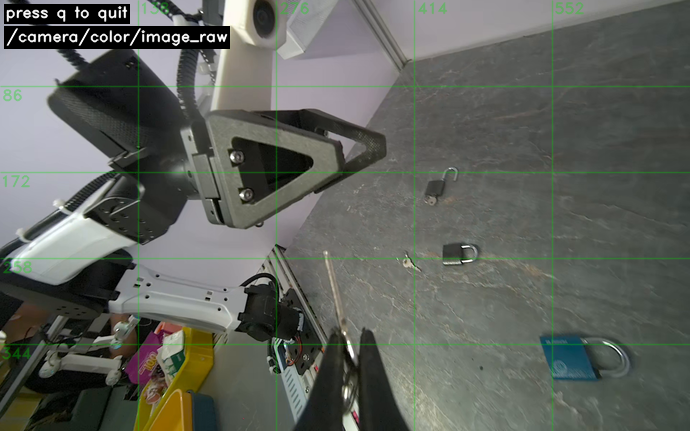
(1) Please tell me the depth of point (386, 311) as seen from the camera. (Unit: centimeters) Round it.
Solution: 42
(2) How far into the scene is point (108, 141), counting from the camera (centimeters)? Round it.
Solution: 19
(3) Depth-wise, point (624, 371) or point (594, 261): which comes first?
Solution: point (624, 371)
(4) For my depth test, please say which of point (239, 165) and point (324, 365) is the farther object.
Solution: point (239, 165)
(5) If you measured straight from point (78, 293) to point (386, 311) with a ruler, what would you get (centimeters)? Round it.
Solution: 45
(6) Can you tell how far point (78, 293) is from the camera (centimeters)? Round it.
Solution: 33
